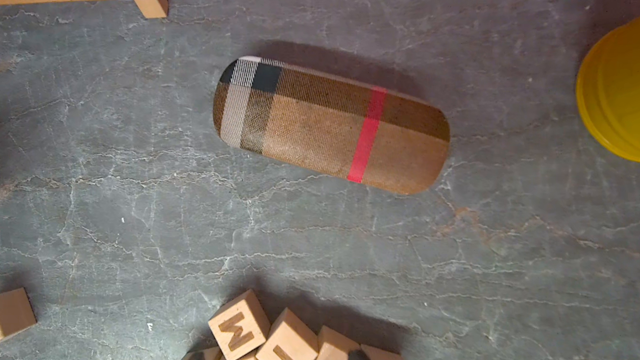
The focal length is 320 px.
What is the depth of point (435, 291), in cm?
23.4
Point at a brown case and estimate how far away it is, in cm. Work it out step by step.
Pixel: (332, 125)
Endpoints: (215, 94), (446, 155)
Apparent span = √((446 − 215)² + (155 − 94)²) = 239 px
True span ≈ 15.8 cm
Distance from the camera = focal length × true span / apparent span = 320 × 15.8 / 239 = 21.2 cm
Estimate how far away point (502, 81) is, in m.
0.237
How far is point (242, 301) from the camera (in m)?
0.219
